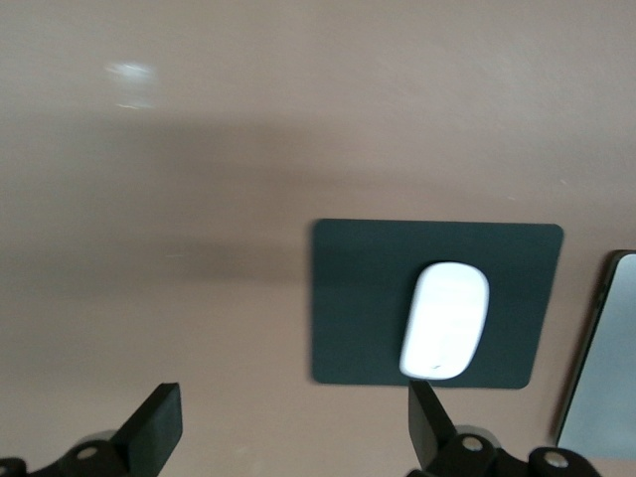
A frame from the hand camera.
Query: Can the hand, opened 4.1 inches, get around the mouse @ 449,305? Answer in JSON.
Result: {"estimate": true}
